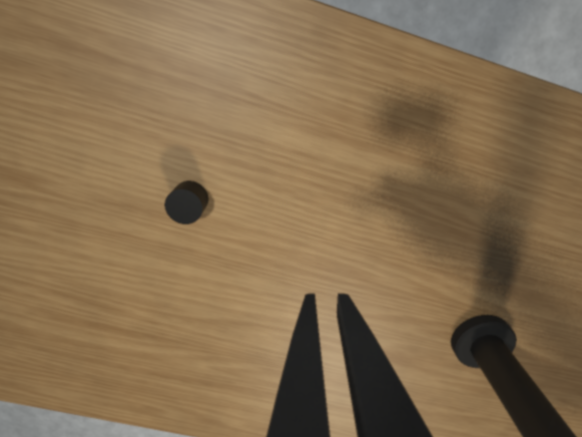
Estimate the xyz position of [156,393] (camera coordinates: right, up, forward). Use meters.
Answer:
(-0.225, -0.293, 0.582)

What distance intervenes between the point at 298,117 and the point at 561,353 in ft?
1.806

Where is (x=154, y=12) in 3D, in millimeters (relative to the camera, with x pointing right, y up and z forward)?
(-141, 212, 365)

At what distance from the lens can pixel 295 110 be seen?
40.3 cm

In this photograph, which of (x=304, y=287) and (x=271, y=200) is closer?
(x=271, y=200)

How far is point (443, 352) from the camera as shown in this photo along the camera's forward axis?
1.791 ft

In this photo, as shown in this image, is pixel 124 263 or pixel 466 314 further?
pixel 466 314

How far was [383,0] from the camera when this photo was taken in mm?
1152

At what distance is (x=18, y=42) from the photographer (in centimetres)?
37.5

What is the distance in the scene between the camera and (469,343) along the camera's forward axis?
513mm

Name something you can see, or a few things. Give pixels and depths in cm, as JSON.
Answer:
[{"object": "cylinder", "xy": [186, 202], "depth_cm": 41.0}]

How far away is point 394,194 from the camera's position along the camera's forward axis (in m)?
0.443

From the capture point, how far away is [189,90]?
394 millimetres

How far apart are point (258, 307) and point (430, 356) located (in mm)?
284

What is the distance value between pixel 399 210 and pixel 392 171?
0.054 m

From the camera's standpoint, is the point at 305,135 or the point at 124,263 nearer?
the point at 305,135

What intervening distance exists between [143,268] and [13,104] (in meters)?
0.243

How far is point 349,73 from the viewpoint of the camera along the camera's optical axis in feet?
1.271
